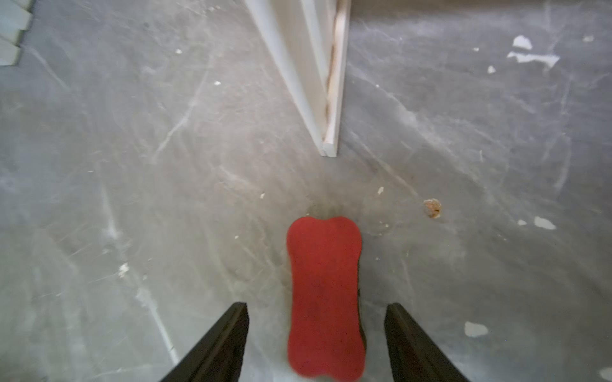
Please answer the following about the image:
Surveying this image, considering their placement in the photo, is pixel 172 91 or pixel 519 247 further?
pixel 172 91

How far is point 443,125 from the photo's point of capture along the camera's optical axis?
0.12m

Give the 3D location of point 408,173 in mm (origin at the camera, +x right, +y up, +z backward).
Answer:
(55, 10, -122)

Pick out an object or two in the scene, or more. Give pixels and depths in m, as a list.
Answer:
- red eraser (322, 258): 0.110 m

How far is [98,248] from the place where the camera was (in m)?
0.16

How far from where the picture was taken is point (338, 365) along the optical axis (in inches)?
3.91

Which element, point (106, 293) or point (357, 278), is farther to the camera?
point (106, 293)

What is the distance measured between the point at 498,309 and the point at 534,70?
120 mm

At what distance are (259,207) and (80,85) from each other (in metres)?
0.20

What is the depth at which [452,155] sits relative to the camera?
11.9 centimetres

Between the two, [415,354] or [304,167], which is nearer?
[415,354]

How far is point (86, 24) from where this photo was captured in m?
0.20

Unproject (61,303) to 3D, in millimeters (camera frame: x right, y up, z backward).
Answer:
(-184, -76, -158)

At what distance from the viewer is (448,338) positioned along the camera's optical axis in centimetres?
10.3

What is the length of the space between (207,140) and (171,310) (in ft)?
0.35

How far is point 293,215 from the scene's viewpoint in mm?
131

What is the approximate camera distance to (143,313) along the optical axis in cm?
14.3

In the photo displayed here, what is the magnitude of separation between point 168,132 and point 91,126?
7.8 centimetres
